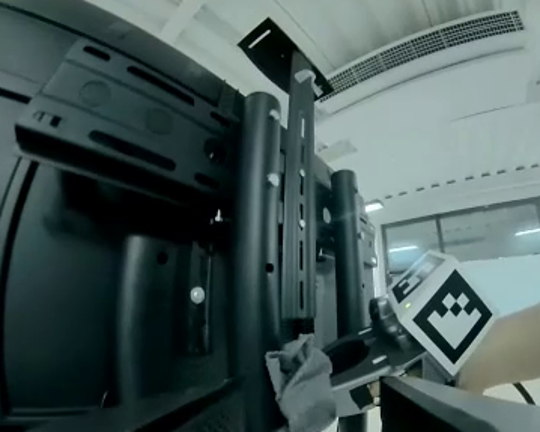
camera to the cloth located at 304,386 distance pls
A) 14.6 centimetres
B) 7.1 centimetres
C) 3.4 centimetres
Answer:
A
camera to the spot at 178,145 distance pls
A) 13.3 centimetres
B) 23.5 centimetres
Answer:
B
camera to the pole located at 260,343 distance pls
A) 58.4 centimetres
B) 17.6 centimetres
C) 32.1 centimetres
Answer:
B
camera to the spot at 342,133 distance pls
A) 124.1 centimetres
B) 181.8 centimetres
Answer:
B
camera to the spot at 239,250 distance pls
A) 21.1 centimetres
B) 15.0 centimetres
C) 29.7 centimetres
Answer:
A
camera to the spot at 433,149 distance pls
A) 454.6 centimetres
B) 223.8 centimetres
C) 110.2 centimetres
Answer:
B
